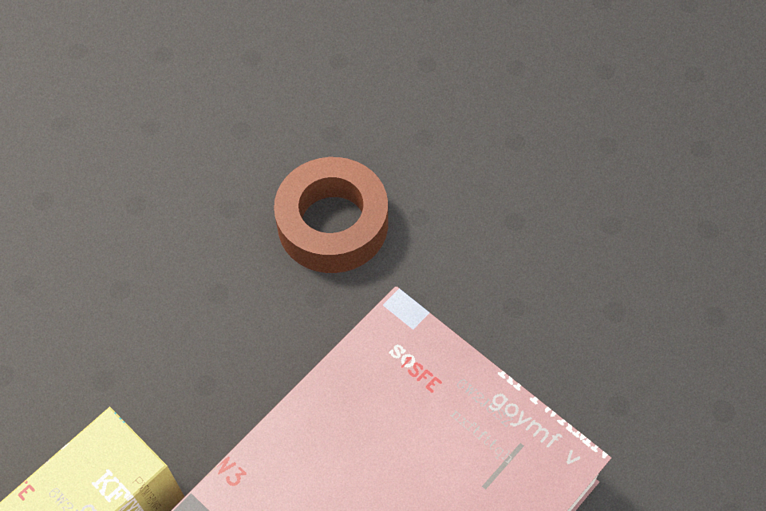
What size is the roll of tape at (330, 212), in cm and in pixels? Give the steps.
True size ≈ 5.9 cm
Opposite edges: (328, 157), (333, 272)
Size in pixels = √((333 − 328)² + (272 − 157)²) = 115 px
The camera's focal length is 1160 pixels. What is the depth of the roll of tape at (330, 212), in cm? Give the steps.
Depth = focal length × true size ÷ size in pixels = 1160 × 5.9 ÷ 115 = 59.5 cm
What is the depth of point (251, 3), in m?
0.653
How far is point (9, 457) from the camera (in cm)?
52.9
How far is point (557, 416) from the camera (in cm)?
49.7
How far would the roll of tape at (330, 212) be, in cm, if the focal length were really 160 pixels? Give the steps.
Depth = focal length × true size ÷ size in pixels = 160 × 5.9 ÷ 115 = 8.2 cm
